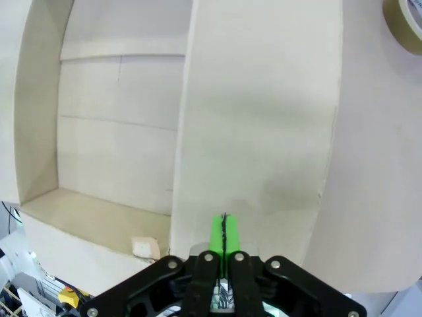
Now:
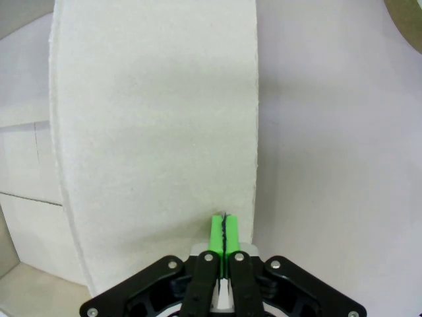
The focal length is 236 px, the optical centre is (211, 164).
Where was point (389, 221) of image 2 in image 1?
[383, 167]
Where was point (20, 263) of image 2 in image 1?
[58, 188]
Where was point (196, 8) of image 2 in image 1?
out of view
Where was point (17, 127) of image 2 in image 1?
[101, 59]
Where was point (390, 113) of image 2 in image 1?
[381, 85]
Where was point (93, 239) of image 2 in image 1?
[196, 104]
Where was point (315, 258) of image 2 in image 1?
[326, 186]
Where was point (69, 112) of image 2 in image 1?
[204, 27]
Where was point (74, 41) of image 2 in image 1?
out of view
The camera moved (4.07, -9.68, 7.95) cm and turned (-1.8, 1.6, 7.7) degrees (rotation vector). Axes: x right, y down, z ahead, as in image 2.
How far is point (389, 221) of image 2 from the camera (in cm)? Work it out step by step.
Match in image 1: (383, 167)
Lens distortion: too large to triangulate
Estimated depth ≈ 19.6 cm
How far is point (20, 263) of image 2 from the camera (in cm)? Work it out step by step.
Match in image 1: (58, 188)
Lens distortion: too large to triangulate
Estimated depth ≈ 27.0 cm
